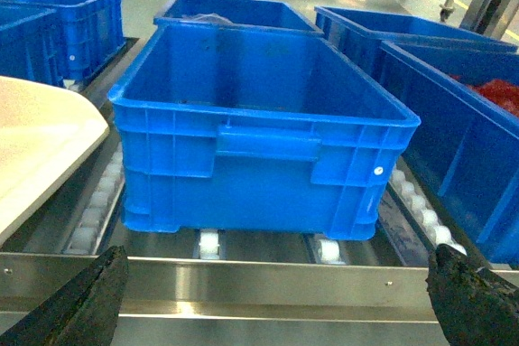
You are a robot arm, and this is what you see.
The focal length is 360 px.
left or right the rounded beige tray:
left
the rounded beige tray depth from viewpoint:
30.4 centimeters
